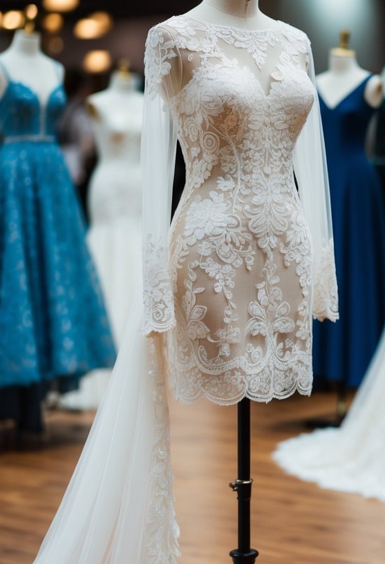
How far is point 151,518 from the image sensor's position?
251 cm

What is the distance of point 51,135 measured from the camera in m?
5.63

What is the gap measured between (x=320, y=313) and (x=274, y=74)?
591 millimetres

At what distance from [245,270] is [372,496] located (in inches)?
90.4

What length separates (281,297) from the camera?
8.36ft

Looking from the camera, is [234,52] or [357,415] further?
[357,415]

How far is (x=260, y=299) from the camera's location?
252cm

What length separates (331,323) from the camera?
18.9 feet

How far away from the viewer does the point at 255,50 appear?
256 centimetres

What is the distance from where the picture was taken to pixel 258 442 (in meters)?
5.58

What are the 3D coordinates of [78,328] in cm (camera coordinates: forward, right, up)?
(551, -55, -23)

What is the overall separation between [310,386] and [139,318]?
441mm

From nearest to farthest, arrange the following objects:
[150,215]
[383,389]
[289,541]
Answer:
[150,215] < [289,541] < [383,389]

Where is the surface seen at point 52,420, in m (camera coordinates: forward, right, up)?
(6.20, -0.76, -0.76)

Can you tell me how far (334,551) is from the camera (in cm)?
383

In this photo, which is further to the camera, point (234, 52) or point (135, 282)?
point (135, 282)

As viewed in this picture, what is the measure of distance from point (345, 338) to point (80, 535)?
335 cm

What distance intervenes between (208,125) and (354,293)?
3.37 m

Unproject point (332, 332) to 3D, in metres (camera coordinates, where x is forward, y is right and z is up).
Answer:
(5.73, 0.71, -0.26)

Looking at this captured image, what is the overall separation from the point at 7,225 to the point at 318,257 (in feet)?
9.49

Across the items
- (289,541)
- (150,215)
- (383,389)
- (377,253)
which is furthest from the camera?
(377,253)

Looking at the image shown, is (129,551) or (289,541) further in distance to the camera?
(289,541)

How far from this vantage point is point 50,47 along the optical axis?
7.20 m
